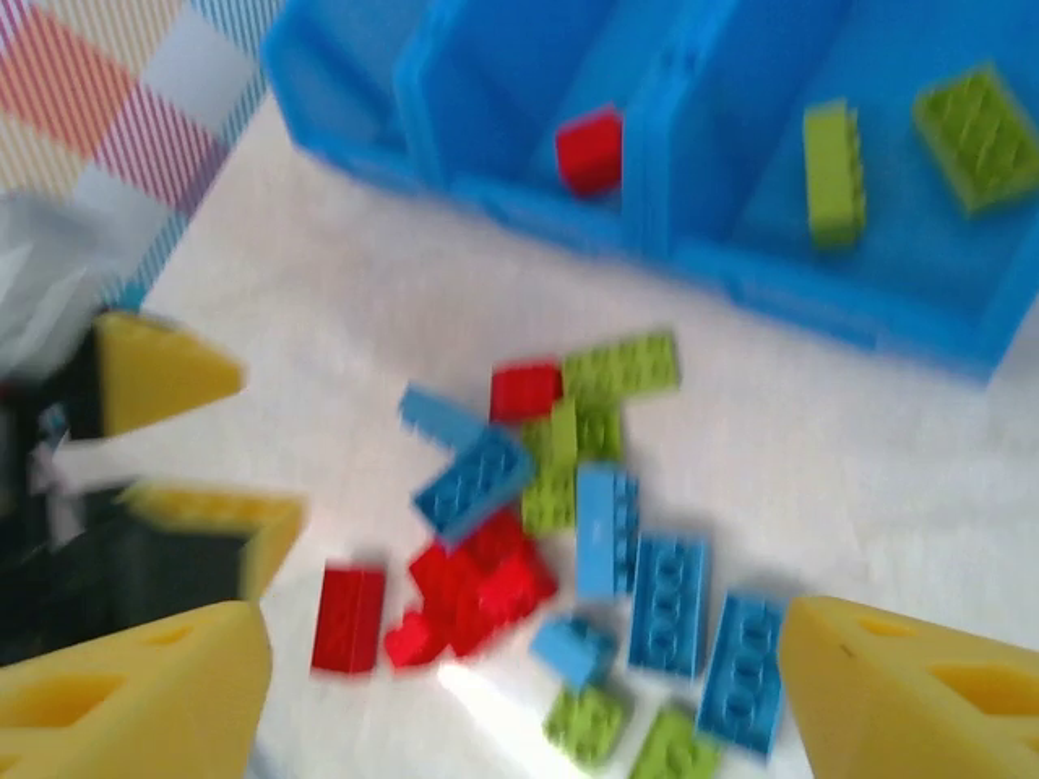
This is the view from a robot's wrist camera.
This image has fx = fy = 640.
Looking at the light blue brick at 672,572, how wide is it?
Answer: My estimate is 3.4 centimetres.
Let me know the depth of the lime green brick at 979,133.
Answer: I'd say 28.7 centimetres.
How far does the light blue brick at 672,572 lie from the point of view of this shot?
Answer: 30.0 centimetres, roughly.
